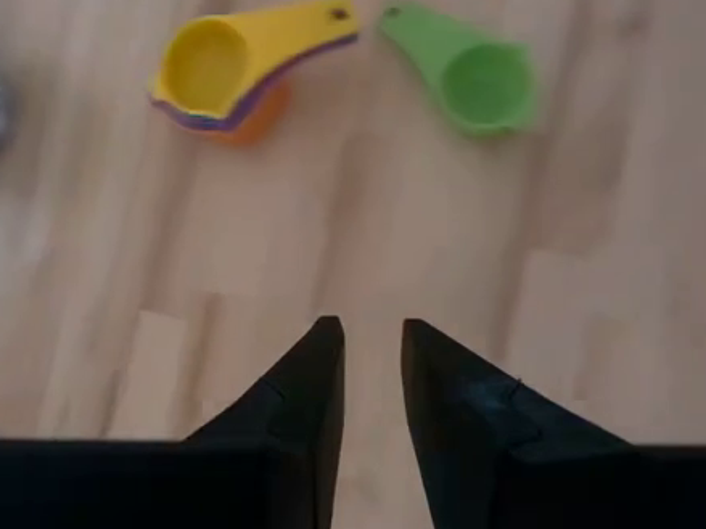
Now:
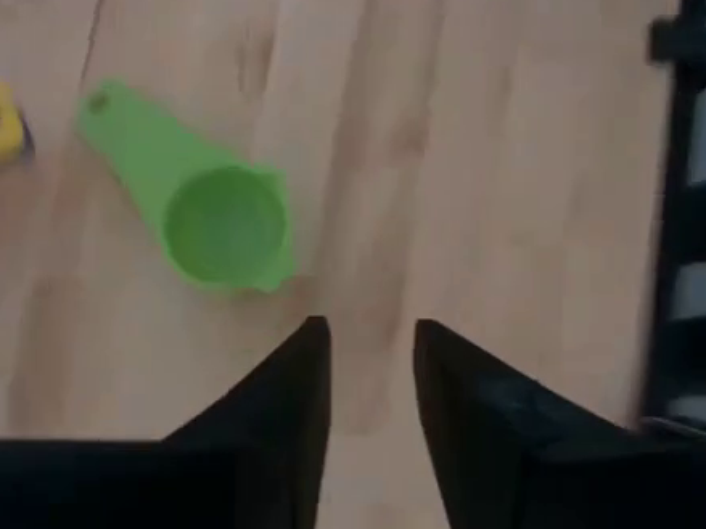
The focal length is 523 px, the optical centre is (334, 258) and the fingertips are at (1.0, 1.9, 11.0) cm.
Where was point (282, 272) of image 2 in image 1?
[525, 119]
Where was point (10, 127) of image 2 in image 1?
[353, 19]
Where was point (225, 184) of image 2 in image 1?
[484, 56]
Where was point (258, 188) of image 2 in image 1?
[507, 58]
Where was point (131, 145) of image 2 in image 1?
[418, 35]
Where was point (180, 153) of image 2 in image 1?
[453, 37]
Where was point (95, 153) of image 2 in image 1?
[392, 40]
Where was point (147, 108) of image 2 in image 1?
[428, 11]
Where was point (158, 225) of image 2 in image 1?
[437, 85]
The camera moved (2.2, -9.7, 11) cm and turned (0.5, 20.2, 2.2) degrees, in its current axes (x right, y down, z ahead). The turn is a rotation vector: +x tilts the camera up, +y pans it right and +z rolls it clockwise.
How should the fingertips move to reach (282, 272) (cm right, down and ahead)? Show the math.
Same point in image 1: (525, 119)
Lens distortion: small
Without the rotation = (525, 119) rotated by (-0.5, -20.2, -2.2) degrees = (328, 129)
Disparity in y = 129 - 272 = -143 px
Pixels from centre = 129 - 258 = -129 px
Depth = (focal length * move down - pixels from centre * move ahead) / disparity = (523 * (-9.7) - (-129) * 11) / (-143) = (-5073.1 - (-1419)) / (-143) = -3654.1 / (-143) = 25.6 cm
Right of the camera = (x - centre x) * depth / focal length = (282 - 334) * 25.6 / 523 = -2.5 cm
Down from the camera = (y - centre y) * depth / focal length = (272 - 258) * 25.6 / 523 = 0.7 cm
From the fingertips = (right, down, depth) - fingertips = (-2.5, 0.7, 25.6) - (1.0, 1.9, 11.0) = (-3.5, -1.2, 14.6) cm
Would closing now pinch that exact spot? no
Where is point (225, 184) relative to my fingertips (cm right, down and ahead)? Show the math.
Same point in image 1: (484, 56)
Lens distortion: small
Without the rotation = (484, 56) rotated by (-0.5, -20.2, -2.2) degrees = (288, 66)
Disparity in y = 66 - 184 = -118 px
Pixels from centre = 66 - 258 = -192 px
Depth = (focal length * move down - pixels from centre * move ahead) / disparity = (523 * (-9.7) - (-192) * 11) / (-118) = (-5073.1 - (-2112)) / (-118) = -2961.1 / (-118) = 25.1 cm
Right of the camera = (x - centre x) * depth / focal length = (225 - 334) * 25.1 / 523 = -5.2 cm
Down from the camera = (y - centre y) * depth / focal length = (184 - 258) * 25.1 / 523 = -3.6 cm
From the fingertips = (right, down, depth) - fingertips = (-5.2, -3.6, 25.1) - (1.0, 1.9, 11.0) = (-6.2, -5.5, 14.1) cm
Would closing now pinch that exact spot? no
